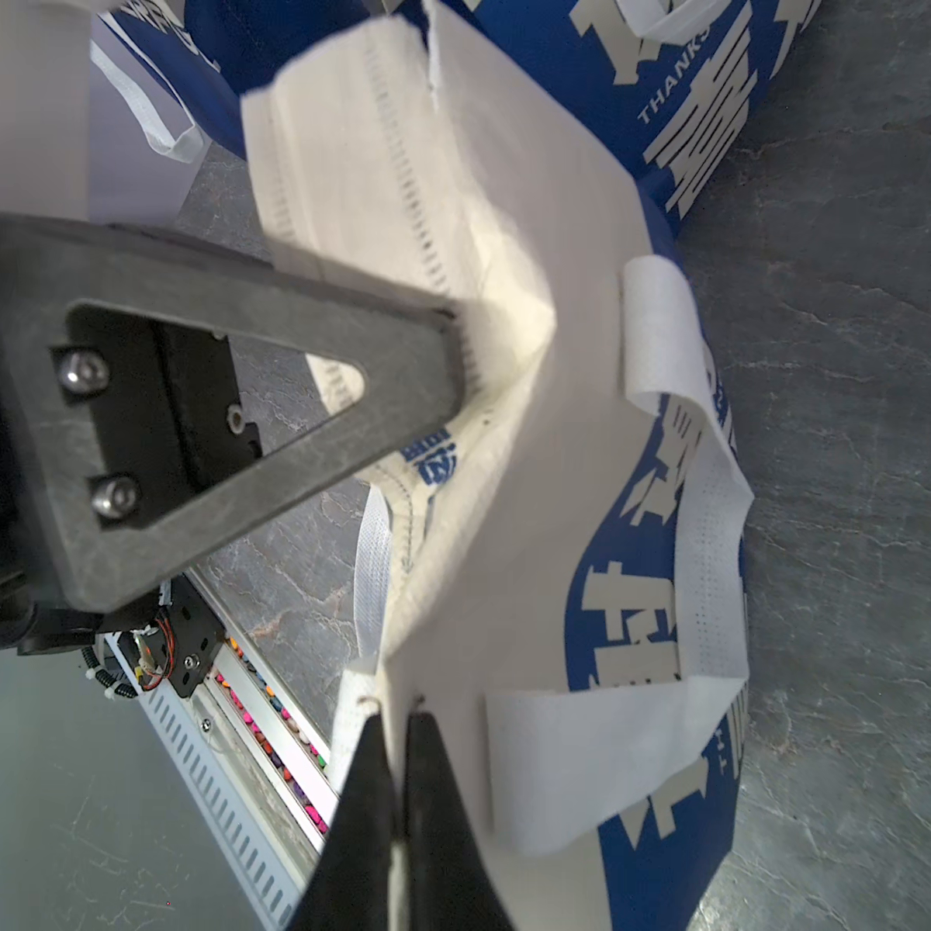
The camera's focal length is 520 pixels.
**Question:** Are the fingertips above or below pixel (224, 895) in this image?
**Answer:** The fingertips appear above pixel (224, 895) in the image.

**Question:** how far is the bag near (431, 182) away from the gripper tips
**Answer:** 9 centimeters from the fingertips.

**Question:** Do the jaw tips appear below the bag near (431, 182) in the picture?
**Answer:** Yes.

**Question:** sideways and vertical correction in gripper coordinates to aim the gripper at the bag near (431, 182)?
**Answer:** Go 1 centimeter right and 9 centimeters up.

